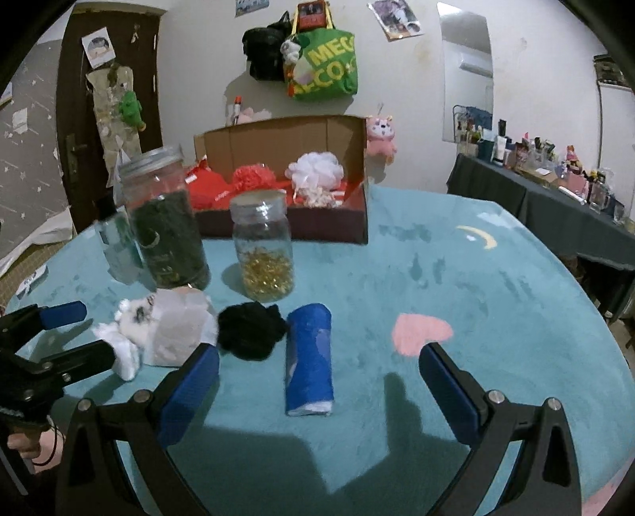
If the two objects were slid sideways until they lined up along the camera's line of sight, which would block the other from view, the black fluffy ball or the red pom at (x=250, y=179)? the black fluffy ball
If the rule is 'grab the white pom at (x=316, y=169) unless it is closer to the camera than the black fluffy ball', should the white pom at (x=316, y=169) be grabbed? yes
Taking the top-left corner as the origin, which would have the minimum y pixel coordinate, the white pom at (x=316, y=169) or the black fluffy ball? the white pom
